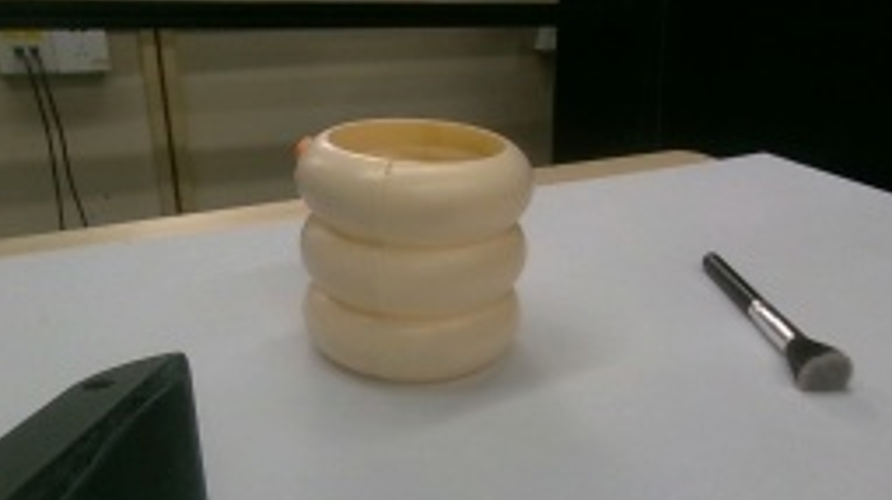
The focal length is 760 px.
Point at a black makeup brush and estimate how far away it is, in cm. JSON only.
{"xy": [771, 326], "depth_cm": 39.8}
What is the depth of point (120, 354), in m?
0.348
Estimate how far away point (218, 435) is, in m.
0.298
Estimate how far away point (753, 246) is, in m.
0.527
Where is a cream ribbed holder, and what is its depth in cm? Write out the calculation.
Pixel: (418, 250)
Edges: (302, 250), (522, 250)
Apparent size = 522 - 302 = 220 px
Physical size ≈ 9.5 cm
Distance from the camera = focal length · physical size / apparent size = 760 · 9.5 / 220 = 32.8 cm
